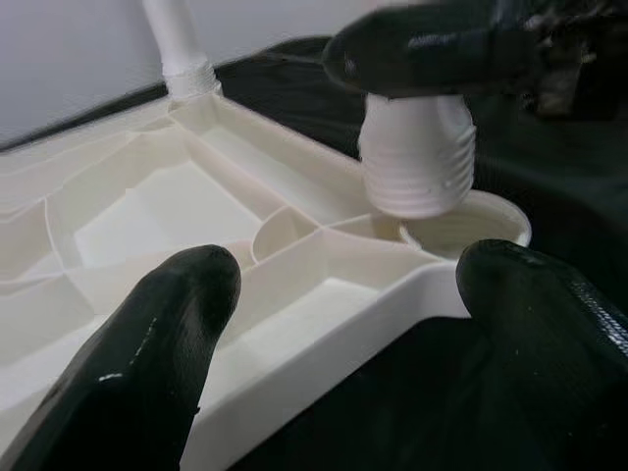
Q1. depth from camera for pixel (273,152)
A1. 0.318 meters or so.

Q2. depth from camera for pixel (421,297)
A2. 0.166 meters or so.

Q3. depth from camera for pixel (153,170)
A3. 0.312 meters or so.

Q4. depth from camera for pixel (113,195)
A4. 0.299 meters or so.

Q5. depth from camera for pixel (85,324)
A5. 0.204 meters or so.

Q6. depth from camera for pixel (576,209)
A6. 0.218 meters or so.

